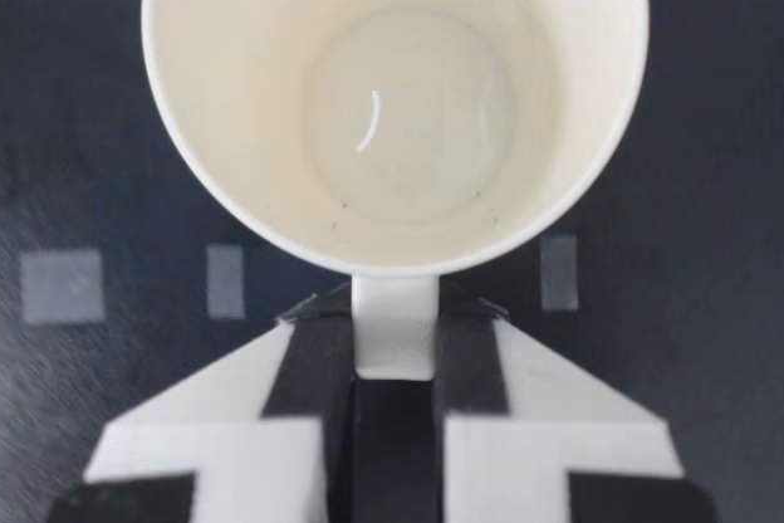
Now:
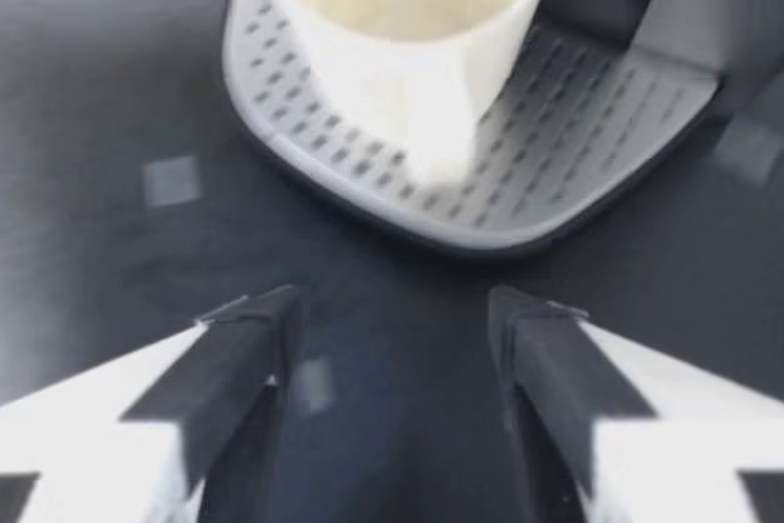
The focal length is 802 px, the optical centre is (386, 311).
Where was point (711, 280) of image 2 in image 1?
out of view
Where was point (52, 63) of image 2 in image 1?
out of view
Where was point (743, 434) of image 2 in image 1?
on the gripper
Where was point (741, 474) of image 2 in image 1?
on the gripper
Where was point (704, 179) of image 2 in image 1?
out of view
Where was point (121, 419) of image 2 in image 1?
on the gripper
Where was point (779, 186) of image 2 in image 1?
out of view
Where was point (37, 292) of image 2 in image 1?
out of view
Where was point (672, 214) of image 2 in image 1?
out of view
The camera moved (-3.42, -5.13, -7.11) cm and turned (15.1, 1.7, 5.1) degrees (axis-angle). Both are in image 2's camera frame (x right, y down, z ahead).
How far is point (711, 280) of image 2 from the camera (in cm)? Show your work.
Match in image 1: out of view, so can't triangulate
Estimated depth ≈ 30.0 cm
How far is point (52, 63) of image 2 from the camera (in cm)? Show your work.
Match in image 1: out of view, so can't triangulate
Estimated depth ≈ 32.9 cm
